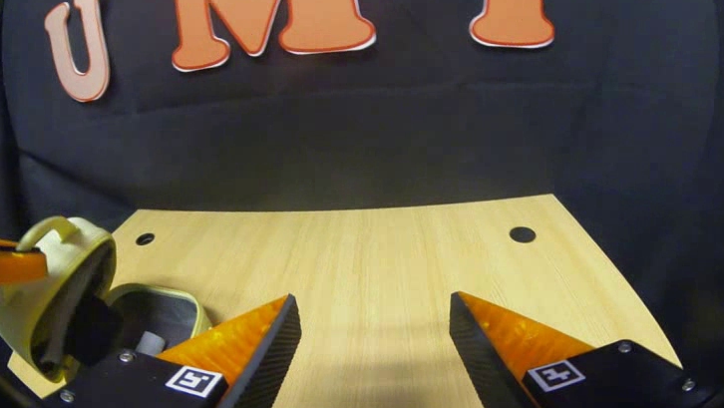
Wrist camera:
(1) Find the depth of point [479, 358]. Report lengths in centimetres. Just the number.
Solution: 10.7
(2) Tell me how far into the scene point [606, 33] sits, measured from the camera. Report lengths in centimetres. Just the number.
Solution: 37.4
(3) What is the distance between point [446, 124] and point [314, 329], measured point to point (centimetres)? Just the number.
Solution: 43.2
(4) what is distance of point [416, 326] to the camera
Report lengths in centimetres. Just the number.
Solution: 41.3
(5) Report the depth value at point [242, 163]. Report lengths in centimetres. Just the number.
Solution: 59.7
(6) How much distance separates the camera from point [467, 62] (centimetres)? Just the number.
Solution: 44.7
